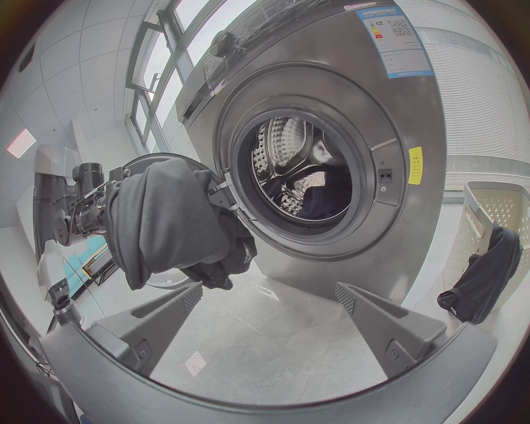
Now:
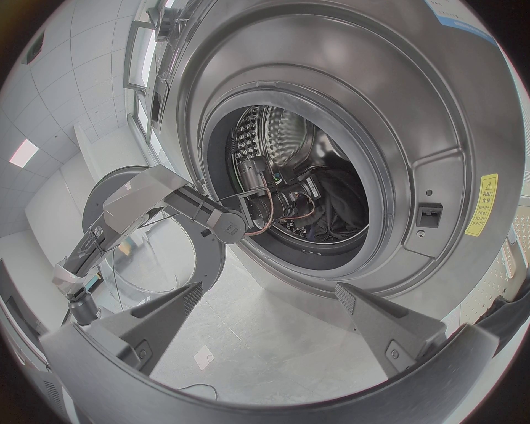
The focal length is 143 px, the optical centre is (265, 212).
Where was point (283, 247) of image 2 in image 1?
[288, 226]
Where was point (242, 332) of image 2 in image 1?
[247, 316]
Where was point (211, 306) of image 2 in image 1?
[213, 297]
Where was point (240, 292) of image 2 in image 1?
[242, 282]
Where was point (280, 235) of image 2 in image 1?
[286, 217]
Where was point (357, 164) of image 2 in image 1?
[342, 150]
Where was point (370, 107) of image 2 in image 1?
[348, 120]
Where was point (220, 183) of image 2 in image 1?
[241, 171]
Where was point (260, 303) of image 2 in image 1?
[262, 289]
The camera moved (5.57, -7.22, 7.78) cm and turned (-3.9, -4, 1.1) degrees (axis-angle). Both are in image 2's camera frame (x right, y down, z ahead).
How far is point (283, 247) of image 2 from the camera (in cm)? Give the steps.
Same point in image 1: (288, 226)
Lens distortion: small
Without the rotation = (288, 226) rotated by (3.9, 4, -1.1) degrees = (298, 216)
Disparity in y = 216 - 247 = -31 px
Pixels from centre = 216 - 212 = 4 px
Depth = (focal length · move down - pixels from centre · move ahead) / disparity = (143 · (-7.22) - 4 · 7.78) / (-31) = (-1032.46 - 31.12) / (-31) = -1063.58 / (-31) = 34.3 cm
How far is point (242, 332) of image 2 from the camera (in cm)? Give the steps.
Same point in image 1: (247, 316)
Lens distortion: too large to triangulate
Depth by eye ≈ 41.7 cm
